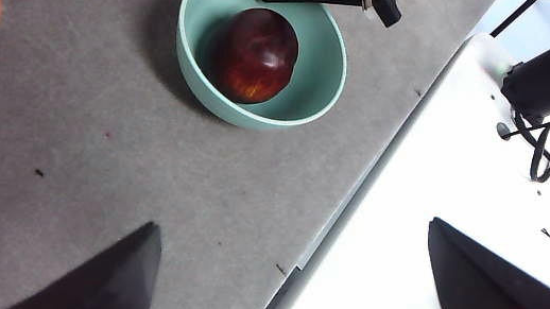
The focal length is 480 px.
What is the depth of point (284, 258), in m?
0.326
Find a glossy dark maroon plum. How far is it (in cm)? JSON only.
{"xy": [256, 48], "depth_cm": 30.6}
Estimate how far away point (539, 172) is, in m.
0.500
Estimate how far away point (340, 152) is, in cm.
38.3
